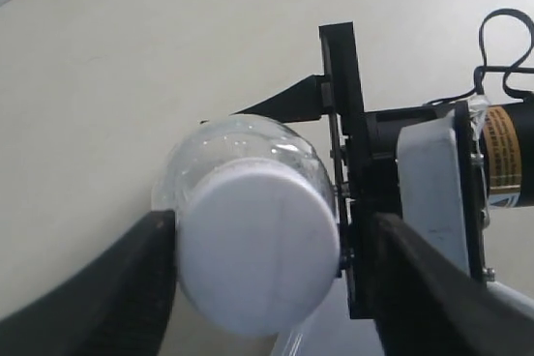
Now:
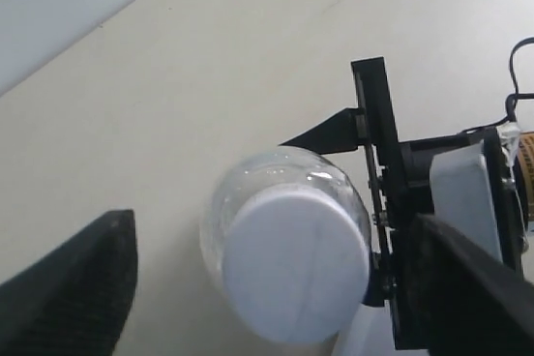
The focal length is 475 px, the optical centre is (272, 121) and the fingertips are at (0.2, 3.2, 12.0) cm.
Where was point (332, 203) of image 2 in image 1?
[299, 180]
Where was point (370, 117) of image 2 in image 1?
[337, 85]
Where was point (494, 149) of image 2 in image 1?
[464, 123]
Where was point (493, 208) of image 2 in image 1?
[460, 184]
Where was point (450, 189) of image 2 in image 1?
[417, 163]
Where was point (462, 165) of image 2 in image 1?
[431, 140]
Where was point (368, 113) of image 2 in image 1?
[334, 81]
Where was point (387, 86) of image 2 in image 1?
[355, 53]
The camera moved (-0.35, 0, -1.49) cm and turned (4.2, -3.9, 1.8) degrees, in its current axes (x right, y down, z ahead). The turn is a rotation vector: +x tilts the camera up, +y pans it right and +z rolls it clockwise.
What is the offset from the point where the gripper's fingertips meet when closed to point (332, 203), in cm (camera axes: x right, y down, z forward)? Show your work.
In image 1: (299, 180)
Lens distortion: small
Corrected for the turn = (299, 180) rotated by (-4.2, 3.9, -1.8) degrees = (335, 215)
Disparity in y = 215 − 203 = 12 px
Pixels from centre = 215 − 121 = 94 px
Depth = (focal length × move down − pixels from centre × move ahead) ÷ disparity = (475 × 0 − 94 × (-1.49)) ÷ 12 = (0 − (-140.06)) ÷ 12 = 140.06 ÷ 12 = 11.7 cm
Right of the camera = (x − centre x) × depth ÷ focal length = (332 − 272) × 11.7 ÷ 475 = 1.5 cm
Down from the camera = (y − centre y) × depth ÷ focal length = (203 − 121) × 11.7 ÷ 475 = 2.0 cm
From the fingertips = (right, down, depth) − fingertips = (1.5, 2.0, 11.7) − (0.2, 3.2, 12.0) = (1.3, -1.2, -0.3) cm
Would the fingertips close on that exact spot? maybe
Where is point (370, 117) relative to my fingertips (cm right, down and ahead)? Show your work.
In image 1: (337, 85)
Lens distortion: small
Corrected for the turn = (337, 85) rotated by (-4.2, 3.9, -1.8) degrees = (369, 117)
Disparity in x = 369 − 370 = -1 px, too small to triangulate
Estimated depth ≈ 26.6 cm
Right of the camera = (x − centre x) × depth ÷ focal length = (370 − 272) × 26.6 ÷ 475 = 5.5 cm
Down from the camera = (y − centre y) × depth ÷ focal length = (117 − 121) × 26.6 ÷ 475 = -0.2 cm
From the fingertips = (right, down, depth) − fingertips = (5.5, -0.2, 26.6) − (0.2, 3.2, 12.0) = (5.3, -3.4, 14.6) cm
Would the fingertips close on that exact spot? no
